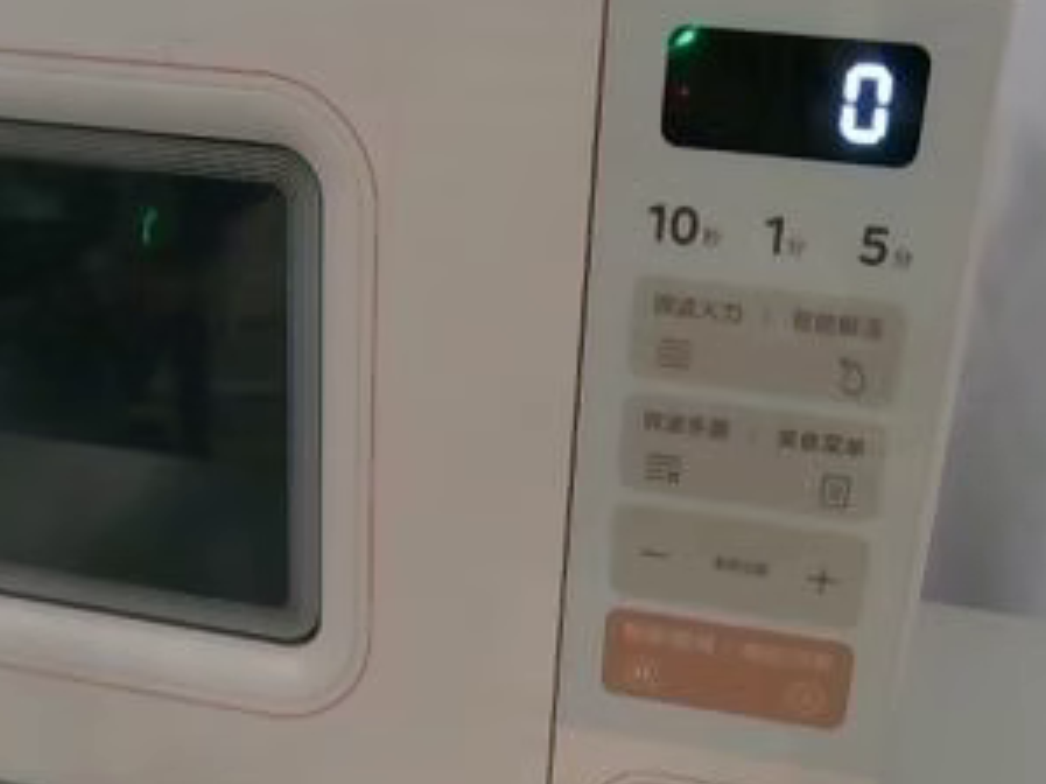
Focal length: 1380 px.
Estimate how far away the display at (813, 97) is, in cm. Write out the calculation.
Actual size ~ 5.1 cm
Edge pixels: (668, 84), (922, 107)
Size in the image = sqrt((922 - 668)**2 + (107 - 84)**2) = 255 px
Depth = focal length * actual size / size in the image = 1380 * 5.1 / 255 = 27.6 cm
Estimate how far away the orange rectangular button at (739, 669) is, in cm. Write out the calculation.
Actual size ~ 5.8 cm
Edge pixels: (606, 648), (848, 688)
Size in the image = sqrt((848 - 606)**2 + (688 - 648)**2) = 245 px
Depth = focal length * actual size / size in the image = 1380 * 5.8 / 245 = 32.7 cm
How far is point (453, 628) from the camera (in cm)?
34.1
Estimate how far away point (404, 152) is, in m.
0.301
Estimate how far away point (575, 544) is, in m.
0.325
